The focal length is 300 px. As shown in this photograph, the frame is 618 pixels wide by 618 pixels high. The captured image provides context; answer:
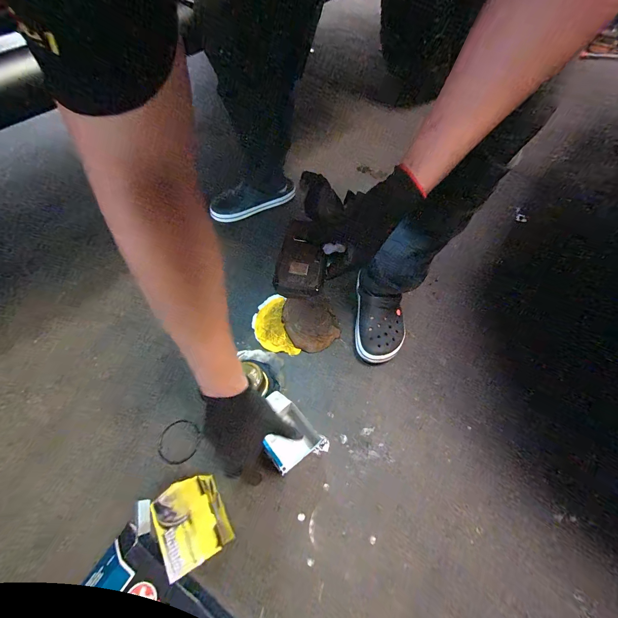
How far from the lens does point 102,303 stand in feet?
2.56

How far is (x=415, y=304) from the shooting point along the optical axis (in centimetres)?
89.1

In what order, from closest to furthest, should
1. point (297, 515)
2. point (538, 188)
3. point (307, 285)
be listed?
point (307, 285) < point (297, 515) < point (538, 188)

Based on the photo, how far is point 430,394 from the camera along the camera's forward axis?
0.72 metres

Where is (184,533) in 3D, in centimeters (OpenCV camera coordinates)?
(-19.8, 35.6, 46.9)

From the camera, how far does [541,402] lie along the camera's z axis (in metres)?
0.65

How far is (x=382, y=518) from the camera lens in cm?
58.4

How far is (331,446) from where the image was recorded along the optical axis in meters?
0.65

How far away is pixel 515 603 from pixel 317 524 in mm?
366

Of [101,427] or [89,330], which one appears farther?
[89,330]

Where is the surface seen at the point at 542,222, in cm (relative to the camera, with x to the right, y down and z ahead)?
(66.7, -24.8, 84.3)

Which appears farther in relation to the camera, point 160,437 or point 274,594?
point 160,437

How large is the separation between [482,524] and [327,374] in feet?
1.39

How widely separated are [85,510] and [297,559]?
420mm

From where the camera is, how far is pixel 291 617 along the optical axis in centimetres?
50.3

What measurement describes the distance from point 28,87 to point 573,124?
1211mm

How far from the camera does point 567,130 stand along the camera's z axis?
0.81 m

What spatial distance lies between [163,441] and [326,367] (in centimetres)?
40.0

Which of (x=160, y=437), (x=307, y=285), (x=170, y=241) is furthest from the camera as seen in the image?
(x=160, y=437)

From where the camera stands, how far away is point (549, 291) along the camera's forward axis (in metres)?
0.77

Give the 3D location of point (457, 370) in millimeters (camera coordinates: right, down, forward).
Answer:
(380, 157, 754)

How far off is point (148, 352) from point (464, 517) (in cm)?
79.2

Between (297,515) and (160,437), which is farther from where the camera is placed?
(160,437)
